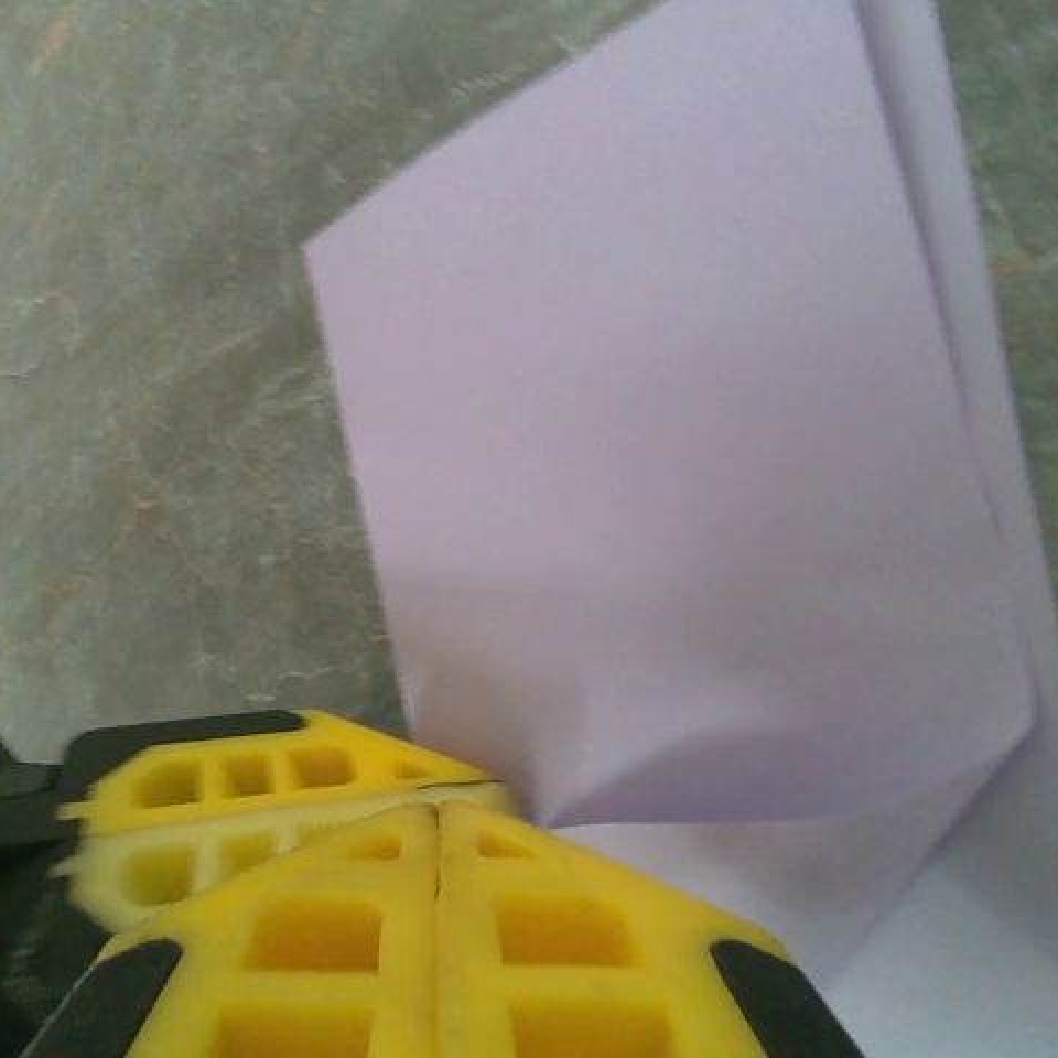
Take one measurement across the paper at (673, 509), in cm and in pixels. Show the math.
Physical size ≈ 12.7 cm
Edge pixels: (560, 72), (785, 938)
Size in the image = √((785 - 560)² + (938 - 72)²) = 895 px
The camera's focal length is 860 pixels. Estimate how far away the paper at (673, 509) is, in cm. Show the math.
Distance from the camera = focal length · physical size / size in the image = 860 · 12.7 / 895 = 12.2 cm
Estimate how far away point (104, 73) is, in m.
0.251
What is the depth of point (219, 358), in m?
0.206
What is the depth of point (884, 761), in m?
0.100
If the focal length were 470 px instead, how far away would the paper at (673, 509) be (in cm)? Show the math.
Distance from the camera = focal length · physical size / size in the image = 470 · 12.7 / 895 = 6.7 cm
